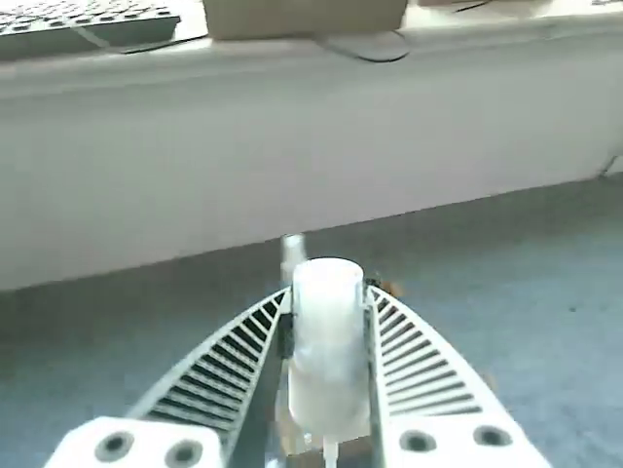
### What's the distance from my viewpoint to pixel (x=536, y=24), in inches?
Its depth is about 18.6 inches.

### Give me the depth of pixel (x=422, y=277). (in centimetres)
About 54.7 centimetres.

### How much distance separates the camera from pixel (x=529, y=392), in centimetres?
Roughly 43.0 centimetres.

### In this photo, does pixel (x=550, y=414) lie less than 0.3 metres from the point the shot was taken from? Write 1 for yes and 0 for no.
0

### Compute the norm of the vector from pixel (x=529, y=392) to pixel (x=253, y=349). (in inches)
Straight line: 16.2 inches.

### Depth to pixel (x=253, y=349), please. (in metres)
It's 0.110 metres away.

